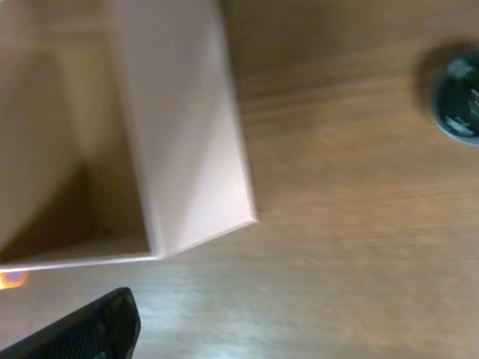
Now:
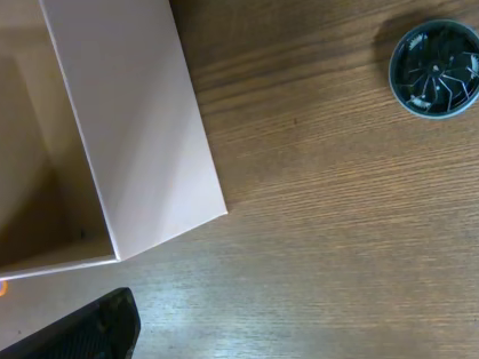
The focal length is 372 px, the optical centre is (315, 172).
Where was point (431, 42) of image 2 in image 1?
[476, 73]
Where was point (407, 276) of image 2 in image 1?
[431, 296]
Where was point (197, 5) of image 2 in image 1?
[244, 18]
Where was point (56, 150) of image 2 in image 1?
[91, 147]
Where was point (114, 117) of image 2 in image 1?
[164, 120]
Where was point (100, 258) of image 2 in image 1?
[133, 255]
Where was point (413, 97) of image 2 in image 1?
[455, 124]
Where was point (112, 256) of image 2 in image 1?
[147, 254]
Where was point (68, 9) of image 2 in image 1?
[132, 16]
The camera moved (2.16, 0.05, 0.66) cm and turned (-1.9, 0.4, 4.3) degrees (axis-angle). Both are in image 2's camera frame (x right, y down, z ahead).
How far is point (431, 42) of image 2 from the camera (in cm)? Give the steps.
Match in image 1: (476, 73)
Lens distortion: small
With the camera's turn undone = (476, 73) rotated by (1.9, -0.4, -4.3) degrees = (466, 48)
Shift in x = 466 - 431 = 35 px
Pixels from centre = 466 - 315 = 151 px
Depth = (focal length × move right - pixels from centre × move ahead) / shift = (372 × 2.16 - 151 × 0.66) / 35 = (803.52 - 99.66) / 35 = 703.86 / 35 = 20.1 cm
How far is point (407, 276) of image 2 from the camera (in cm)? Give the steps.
Match in image 1: (431, 296)
Lens distortion: small
With the camera's turn undone = (431, 296) rotated by (1.9, -0.4, -4.3) degrees = (435, 273)
Shift in x = 435 - 407 = 28 px
Pixels from centre = 435 - 315 = 120 px
Depth = (focal length × move right - pixels from centre × move ahead) / shift = (372 × 2.16 - 120 × 0.66) / 28 = (803.52 - 79.2) / 28 = 724.32 / 28 = 25.9 cm
